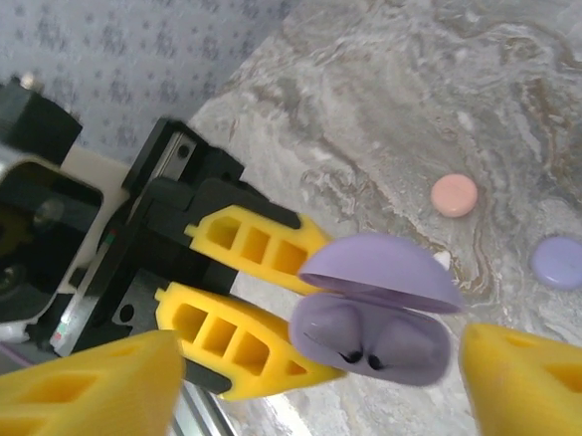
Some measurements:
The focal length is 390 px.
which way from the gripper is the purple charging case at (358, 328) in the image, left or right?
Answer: Right
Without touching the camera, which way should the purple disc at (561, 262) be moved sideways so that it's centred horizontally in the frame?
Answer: Left
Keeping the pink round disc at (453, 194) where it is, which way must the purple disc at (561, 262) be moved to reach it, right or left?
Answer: Left
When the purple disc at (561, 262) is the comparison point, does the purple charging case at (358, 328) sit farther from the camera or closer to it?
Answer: Closer
